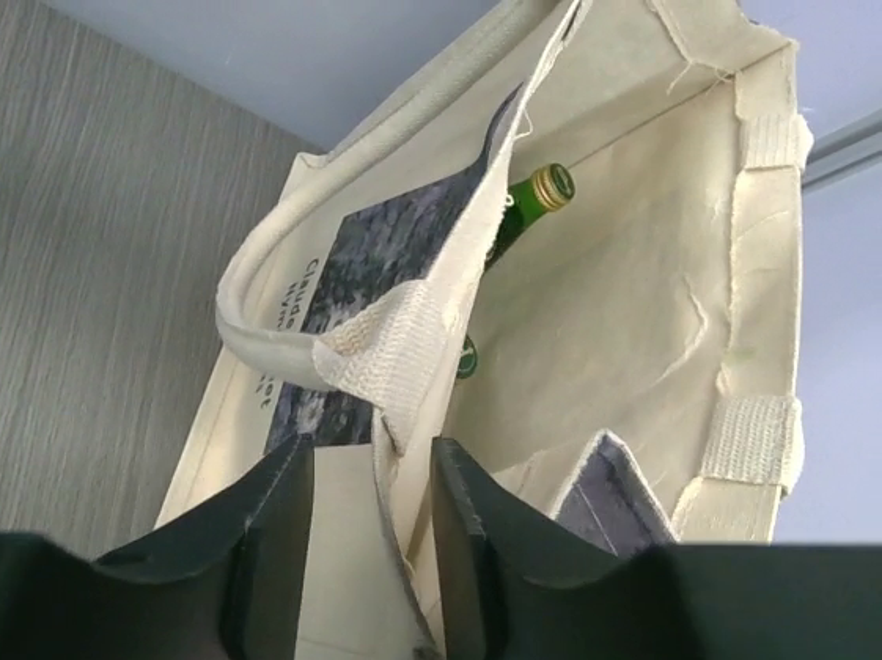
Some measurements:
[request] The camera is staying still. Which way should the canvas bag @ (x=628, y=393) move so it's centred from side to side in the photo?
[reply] left
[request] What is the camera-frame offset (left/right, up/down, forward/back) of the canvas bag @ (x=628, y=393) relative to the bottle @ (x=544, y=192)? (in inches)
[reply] right 0.9 in; down 4.8 in; back 2.9 in
